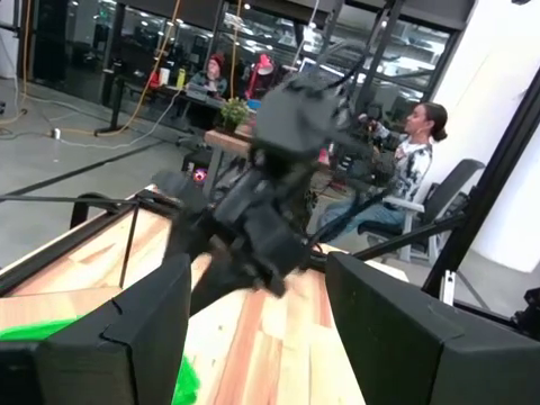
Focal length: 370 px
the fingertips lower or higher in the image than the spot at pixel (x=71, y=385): Higher.
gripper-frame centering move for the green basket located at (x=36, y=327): 227 mm to the left / 219 mm down.
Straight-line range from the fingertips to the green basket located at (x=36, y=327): 400 mm.
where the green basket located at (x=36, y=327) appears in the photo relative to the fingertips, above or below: Below.
